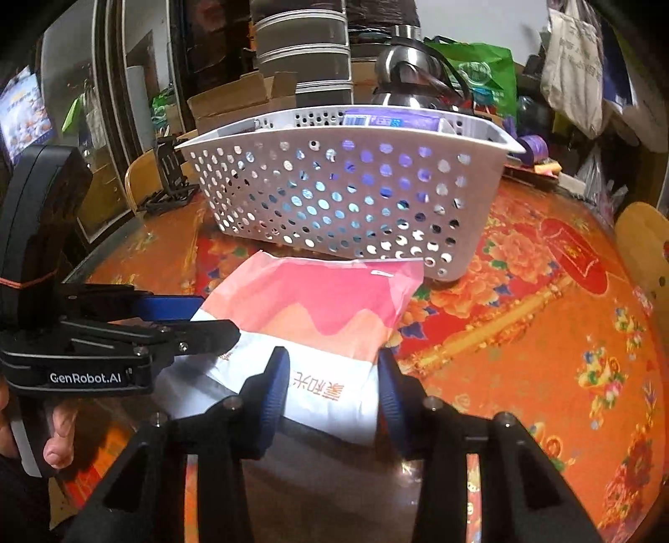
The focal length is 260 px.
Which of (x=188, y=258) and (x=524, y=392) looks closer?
(x=524, y=392)

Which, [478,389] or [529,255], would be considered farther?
[529,255]

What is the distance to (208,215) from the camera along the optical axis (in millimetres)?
345

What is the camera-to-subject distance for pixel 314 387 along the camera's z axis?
113 mm

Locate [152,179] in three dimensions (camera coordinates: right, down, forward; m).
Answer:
(-0.435, -0.260, 0.472)

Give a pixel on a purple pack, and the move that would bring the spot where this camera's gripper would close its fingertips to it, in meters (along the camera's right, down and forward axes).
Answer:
[389,121], offset (0.057, -0.203, 0.088)

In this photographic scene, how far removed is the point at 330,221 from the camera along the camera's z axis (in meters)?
0.193

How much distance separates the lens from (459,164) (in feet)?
0.389

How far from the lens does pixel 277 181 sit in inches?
7.10

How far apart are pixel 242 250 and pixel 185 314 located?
116 millimetres

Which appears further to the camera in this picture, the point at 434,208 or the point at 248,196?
the point at 248,196

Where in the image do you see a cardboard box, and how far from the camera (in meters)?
(234, 100), 0.378 meters

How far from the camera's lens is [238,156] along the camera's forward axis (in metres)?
0.175

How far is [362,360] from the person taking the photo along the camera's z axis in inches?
4.58

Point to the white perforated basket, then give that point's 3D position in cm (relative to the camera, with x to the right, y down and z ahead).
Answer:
[347, 192], at (1.0, -6.3, 16.5)

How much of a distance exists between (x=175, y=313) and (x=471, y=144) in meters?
0.214

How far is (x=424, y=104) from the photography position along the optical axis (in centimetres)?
31.5

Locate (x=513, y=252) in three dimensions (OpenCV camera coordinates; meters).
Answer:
(0.196, -0.037, 0.227)

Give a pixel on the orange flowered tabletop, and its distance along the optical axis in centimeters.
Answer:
(544, 334), 15.3 centimeters

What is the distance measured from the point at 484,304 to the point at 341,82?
58.7 centimetres

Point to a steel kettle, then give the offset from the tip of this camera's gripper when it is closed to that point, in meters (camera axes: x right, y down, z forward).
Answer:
(406, 79), offset (0.116, -0.366, 0.170)

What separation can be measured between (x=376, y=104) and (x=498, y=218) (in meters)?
0.284
